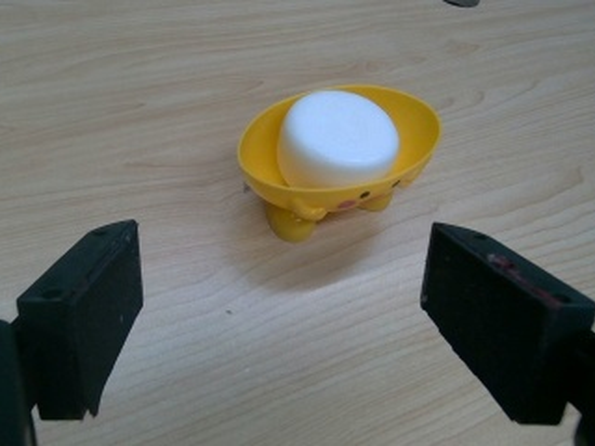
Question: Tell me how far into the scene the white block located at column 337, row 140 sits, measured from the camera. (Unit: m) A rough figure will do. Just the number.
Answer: 0.21

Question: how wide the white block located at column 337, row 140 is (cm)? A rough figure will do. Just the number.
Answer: 6

